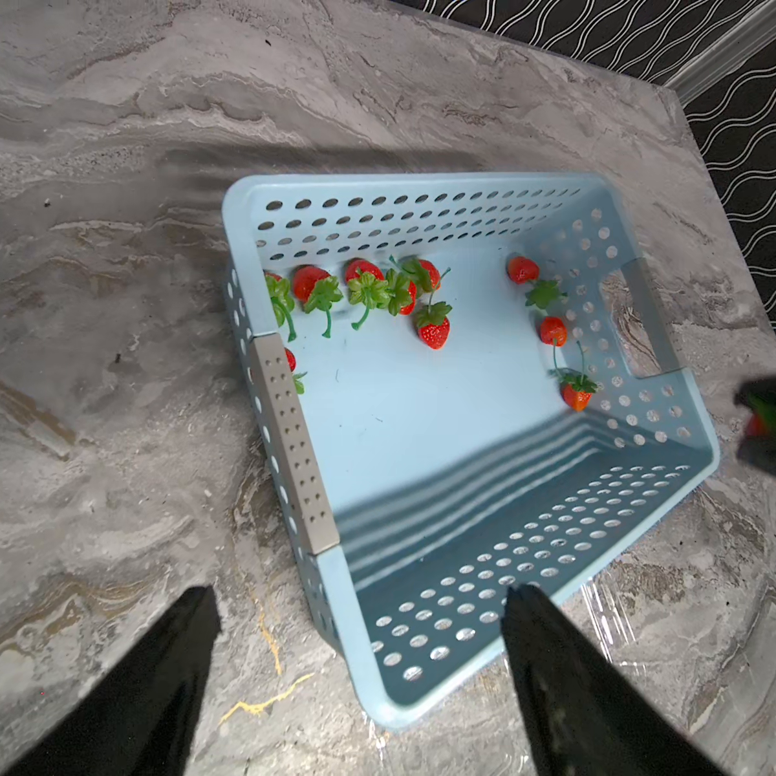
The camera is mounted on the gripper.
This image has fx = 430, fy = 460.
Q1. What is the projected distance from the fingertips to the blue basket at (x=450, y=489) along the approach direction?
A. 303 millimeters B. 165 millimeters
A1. B. 165 millimeters

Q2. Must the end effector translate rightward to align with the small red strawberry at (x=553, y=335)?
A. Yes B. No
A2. A. Yes

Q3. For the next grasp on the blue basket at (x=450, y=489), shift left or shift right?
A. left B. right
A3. B. right

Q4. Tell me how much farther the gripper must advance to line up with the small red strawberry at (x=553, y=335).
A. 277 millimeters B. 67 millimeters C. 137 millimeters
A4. A. 277 millimeters

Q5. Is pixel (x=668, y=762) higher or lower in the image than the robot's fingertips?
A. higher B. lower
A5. B. lower

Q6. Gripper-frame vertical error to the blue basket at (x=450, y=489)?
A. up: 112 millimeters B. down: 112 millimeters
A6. B. down: 112 millimeters

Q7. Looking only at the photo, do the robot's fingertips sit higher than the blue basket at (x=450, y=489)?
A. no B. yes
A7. A. no

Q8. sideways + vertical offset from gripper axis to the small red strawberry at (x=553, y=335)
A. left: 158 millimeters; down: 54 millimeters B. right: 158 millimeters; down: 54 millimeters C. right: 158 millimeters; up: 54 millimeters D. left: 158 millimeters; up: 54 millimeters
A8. B. right: 158 millimeters; down: 54 millimeters

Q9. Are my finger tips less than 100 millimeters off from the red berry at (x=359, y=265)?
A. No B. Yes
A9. A. No

